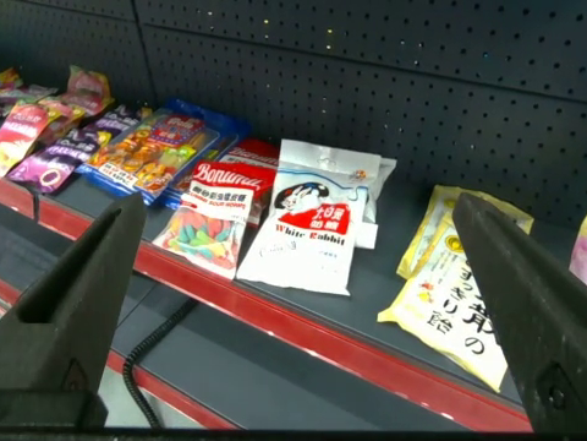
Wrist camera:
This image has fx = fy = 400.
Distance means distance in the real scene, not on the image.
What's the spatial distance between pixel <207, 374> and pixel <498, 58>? 29.0 in
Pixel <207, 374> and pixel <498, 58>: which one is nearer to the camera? pixel <498, 58>
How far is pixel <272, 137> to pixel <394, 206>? 9.9 in
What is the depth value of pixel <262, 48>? 23.7 in
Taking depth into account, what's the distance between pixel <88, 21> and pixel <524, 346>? 33.9 in
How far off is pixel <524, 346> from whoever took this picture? 3.7 in
